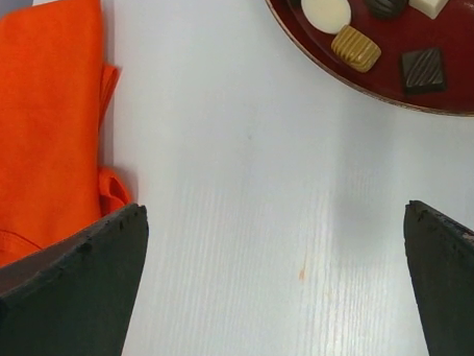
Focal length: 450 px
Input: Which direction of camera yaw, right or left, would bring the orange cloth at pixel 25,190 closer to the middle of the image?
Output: Left.
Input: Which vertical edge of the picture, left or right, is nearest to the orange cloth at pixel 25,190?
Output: Left.
